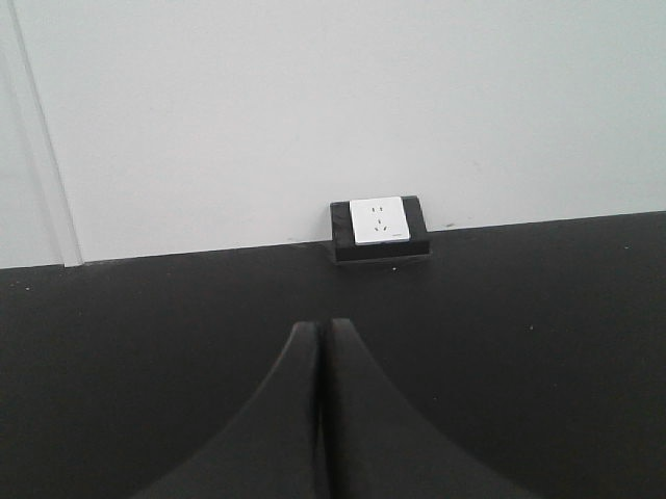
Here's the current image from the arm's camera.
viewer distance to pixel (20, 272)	824 millimeters
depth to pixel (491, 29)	751 millimeters
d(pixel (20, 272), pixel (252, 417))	885 millimeters
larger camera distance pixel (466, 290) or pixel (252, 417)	pixel (466, 290)
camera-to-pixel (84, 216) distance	826 millimeters
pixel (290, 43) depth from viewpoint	742 millimeters
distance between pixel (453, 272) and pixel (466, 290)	54 millimeters
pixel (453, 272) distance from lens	727 millimeters
